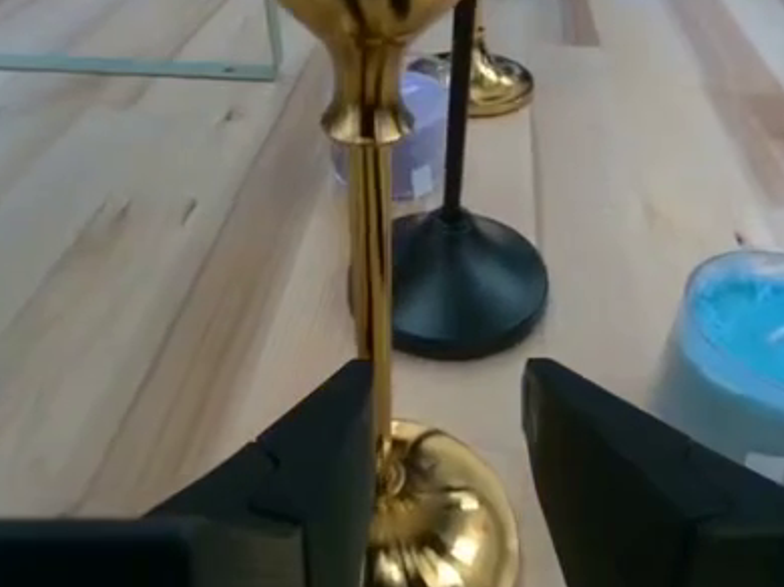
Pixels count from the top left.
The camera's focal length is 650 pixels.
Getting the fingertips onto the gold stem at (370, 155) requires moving 1.3 centimeters to the left, 4.1 centimeters up and 1.0 centimeters back.
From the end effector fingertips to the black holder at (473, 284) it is 10.6 centimeters.
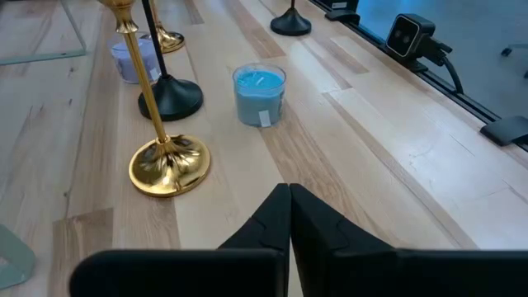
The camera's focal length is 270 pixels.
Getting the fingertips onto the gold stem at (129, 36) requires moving 9.1 centimeters to the left, 6.5 centimeters up and 7.2 centimeters forward.
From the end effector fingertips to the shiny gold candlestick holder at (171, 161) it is 14.2 centimeters.
